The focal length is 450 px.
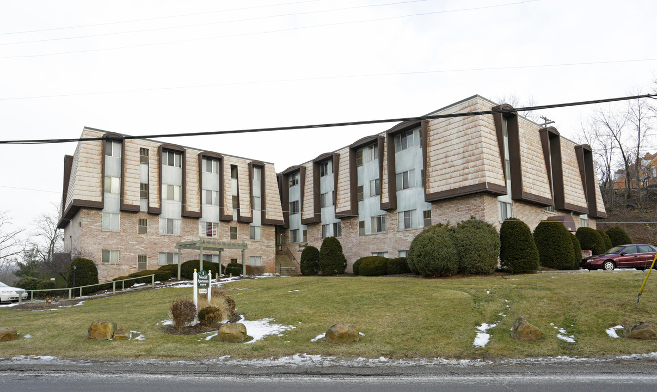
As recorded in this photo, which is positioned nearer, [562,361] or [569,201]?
[562,361]

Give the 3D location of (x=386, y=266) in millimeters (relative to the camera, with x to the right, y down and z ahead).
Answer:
(3859, 4714, 29875)

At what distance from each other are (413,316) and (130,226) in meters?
28.5

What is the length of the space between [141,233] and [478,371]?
107 ft

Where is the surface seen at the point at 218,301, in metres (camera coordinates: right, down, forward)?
(-3.37, 3.23, 13.70)

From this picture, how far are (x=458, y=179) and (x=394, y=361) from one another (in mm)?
20477

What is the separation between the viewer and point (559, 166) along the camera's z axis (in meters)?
33.8

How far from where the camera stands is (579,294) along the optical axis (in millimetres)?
14070

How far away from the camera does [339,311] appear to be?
1391cm

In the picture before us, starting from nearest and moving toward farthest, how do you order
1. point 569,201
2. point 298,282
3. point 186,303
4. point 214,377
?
point 214,377, point 186,303, point 298,282, point 569,201

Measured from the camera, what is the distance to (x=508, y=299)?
1441 cm

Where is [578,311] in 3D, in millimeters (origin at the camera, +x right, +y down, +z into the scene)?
(6814, 3148, 12156)

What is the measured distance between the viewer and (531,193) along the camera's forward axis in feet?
96.7

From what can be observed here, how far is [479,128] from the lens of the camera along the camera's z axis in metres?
27.1

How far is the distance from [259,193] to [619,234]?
101ft

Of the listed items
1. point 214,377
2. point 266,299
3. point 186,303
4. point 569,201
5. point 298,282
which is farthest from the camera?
point 569,201

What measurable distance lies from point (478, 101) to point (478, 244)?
408 inches

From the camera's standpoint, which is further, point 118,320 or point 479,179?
point 479,179

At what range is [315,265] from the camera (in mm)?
37406

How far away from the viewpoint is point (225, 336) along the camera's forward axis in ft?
35.9

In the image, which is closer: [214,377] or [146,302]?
[214,377]

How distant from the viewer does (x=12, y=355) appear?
33.9 ft

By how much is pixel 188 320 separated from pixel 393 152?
2378cm
